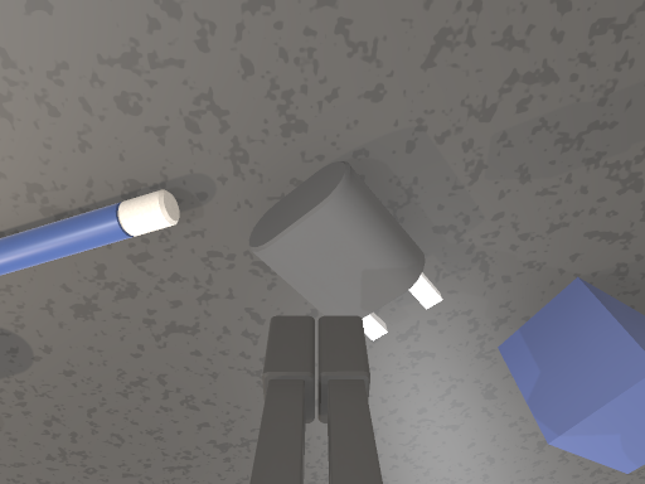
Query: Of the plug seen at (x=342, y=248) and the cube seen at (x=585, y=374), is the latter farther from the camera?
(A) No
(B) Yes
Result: B
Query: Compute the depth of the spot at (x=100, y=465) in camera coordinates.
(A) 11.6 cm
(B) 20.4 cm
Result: B
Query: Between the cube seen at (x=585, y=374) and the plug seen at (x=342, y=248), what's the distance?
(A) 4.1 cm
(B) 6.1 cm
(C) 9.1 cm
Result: C
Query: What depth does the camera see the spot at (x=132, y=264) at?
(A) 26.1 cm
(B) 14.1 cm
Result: B
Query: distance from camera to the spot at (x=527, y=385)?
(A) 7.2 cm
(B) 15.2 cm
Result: B
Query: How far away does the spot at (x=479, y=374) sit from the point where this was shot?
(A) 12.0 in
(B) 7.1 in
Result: B
